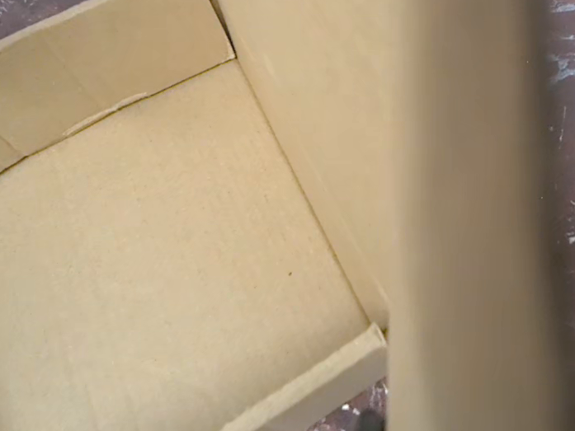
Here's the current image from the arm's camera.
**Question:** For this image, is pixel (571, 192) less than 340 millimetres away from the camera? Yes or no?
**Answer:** Yes

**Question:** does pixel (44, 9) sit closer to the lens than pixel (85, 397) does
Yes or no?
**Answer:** No

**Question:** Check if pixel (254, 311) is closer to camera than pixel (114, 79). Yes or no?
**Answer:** Yes

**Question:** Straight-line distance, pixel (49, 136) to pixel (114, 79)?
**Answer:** Around 35 millimetres

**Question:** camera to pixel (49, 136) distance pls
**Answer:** Around 255 millimetres

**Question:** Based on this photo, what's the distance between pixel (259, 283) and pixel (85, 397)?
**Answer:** Around 65 millimetres

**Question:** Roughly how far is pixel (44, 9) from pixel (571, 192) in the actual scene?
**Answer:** Around 262 millimetres

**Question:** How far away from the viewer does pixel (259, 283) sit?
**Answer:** Around 214 millimetres

